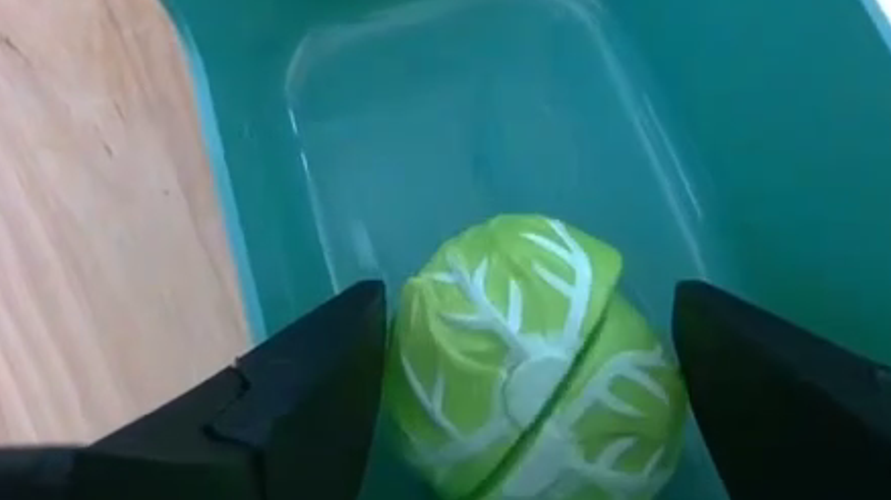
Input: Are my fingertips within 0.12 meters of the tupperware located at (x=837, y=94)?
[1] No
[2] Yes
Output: [2] Yes
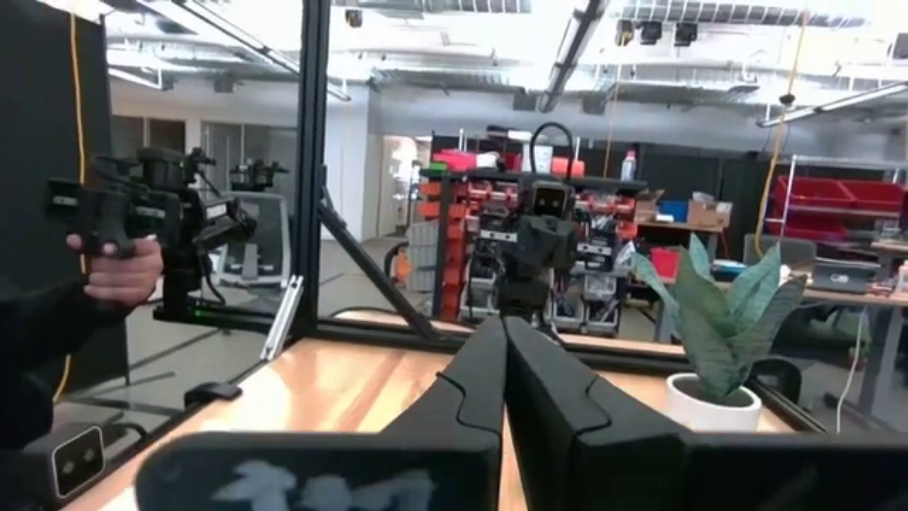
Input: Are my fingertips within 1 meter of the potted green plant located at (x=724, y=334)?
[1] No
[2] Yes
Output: [2] Yes
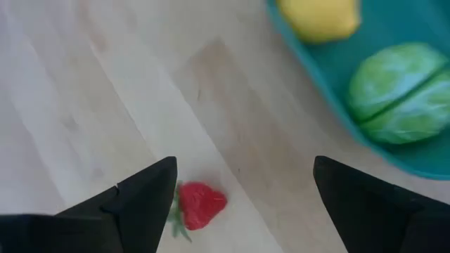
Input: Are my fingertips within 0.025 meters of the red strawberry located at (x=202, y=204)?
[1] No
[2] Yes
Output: [1] No
